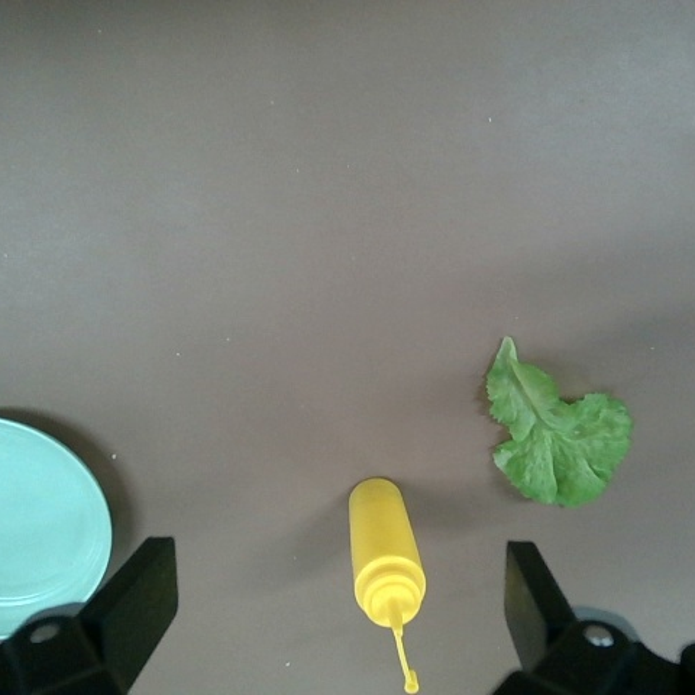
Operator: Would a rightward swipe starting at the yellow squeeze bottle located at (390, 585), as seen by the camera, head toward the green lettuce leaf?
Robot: yes
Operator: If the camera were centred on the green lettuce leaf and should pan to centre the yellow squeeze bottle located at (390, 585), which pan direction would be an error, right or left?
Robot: right
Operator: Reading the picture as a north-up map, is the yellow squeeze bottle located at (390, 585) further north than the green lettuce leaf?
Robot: no
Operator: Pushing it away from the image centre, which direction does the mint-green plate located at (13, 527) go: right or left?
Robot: left
